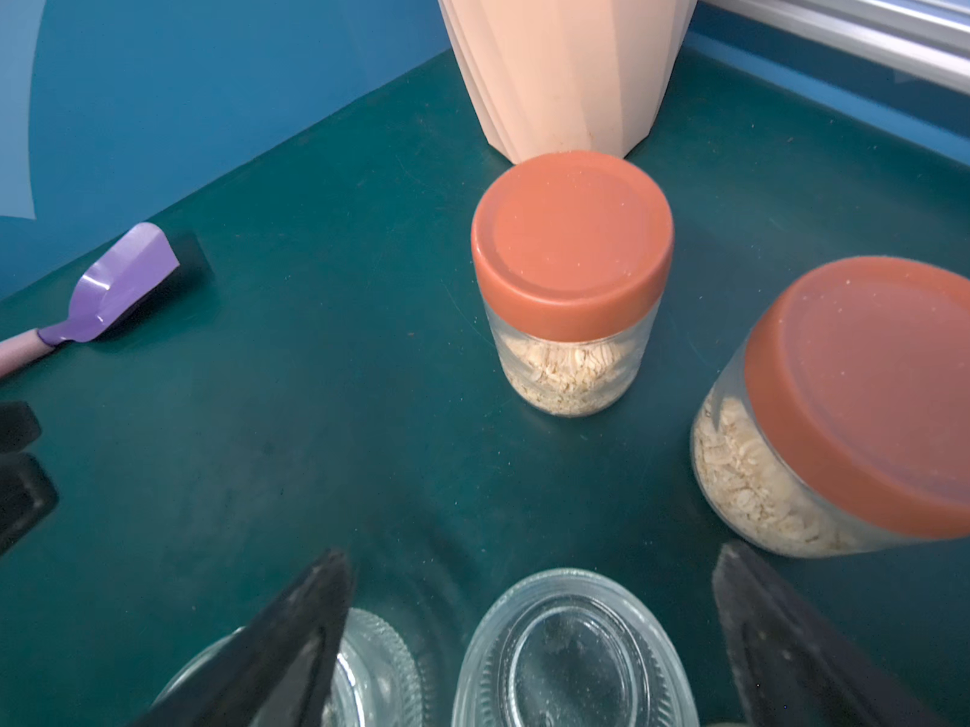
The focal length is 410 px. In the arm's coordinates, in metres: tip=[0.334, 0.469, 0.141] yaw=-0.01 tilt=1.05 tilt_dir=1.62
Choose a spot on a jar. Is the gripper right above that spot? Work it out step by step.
Jar: at (892, 420)
Going straight down, the gripper lands at: (542, 593)
Error right in the image ~ 0.102 m
Error up in the image ~ 0.036 m
Image right, in the arm's axes = (cos(yaw), sin(yaw)) = (cos(-0.01), sin(-0.01)) = (1.000, -0.010)
Image up, in the arm's axes = (-sin(yaw), cos(yaw)) = (0.010, 1.000)
Move = error right * image right + error up * image up = 0.102 * (1.000, -0.010) + 0.036 * (0.010, 1.000) = (0.102, 0.035) m
New position = tip + move = (0.334, 0.469) + (0.102, 0.035) = (0.436, 0.504) m
Length of the move = sqrt(0.102**2 + 0.035**2) = 0.108 m
Lined up (within 0.02 m)? 0.108 >= 0.02, so no
